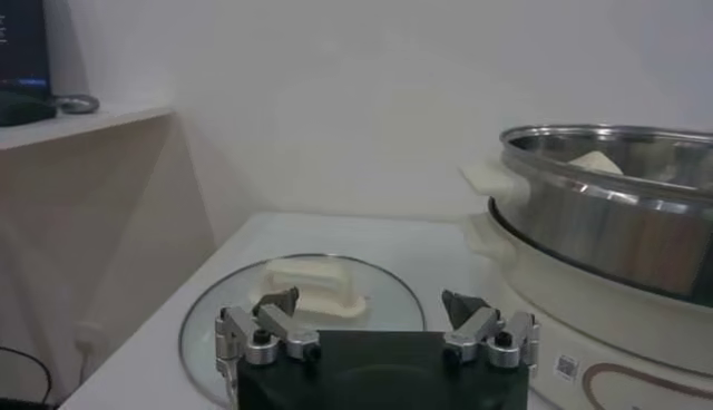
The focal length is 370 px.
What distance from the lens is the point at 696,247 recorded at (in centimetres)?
22.4

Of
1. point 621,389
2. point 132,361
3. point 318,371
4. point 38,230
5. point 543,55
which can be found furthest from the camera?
point 38,230

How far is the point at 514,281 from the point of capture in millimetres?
325

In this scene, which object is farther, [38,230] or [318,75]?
[38,230]

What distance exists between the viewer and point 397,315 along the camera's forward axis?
448mm

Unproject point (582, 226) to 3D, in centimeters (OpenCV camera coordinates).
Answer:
(16.2, 1.1, 26.2)

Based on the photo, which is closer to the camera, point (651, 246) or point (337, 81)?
point (651, 246)

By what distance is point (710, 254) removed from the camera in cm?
22.1

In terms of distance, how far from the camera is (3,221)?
2.774ft

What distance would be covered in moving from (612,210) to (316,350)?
0.720ft

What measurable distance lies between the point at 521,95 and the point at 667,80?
0.22 meters

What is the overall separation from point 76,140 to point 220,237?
0.35 meters

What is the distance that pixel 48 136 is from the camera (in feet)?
1.54

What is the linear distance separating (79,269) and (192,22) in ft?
2.08

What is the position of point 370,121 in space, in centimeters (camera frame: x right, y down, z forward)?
(2.5, -15.9, 66.0)

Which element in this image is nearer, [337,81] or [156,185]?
[337,81]

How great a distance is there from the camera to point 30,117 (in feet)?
1.59

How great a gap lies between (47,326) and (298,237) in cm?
80.0

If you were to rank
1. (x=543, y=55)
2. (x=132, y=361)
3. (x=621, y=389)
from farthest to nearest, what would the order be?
(x=543, y=55)
(x=132, y=361)
(x=621, y=389)

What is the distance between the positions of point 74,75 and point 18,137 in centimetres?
35.3

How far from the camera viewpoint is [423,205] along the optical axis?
69.8cm

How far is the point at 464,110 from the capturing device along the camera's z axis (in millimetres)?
632

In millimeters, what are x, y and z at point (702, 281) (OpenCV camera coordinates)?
(215, 44, 227)
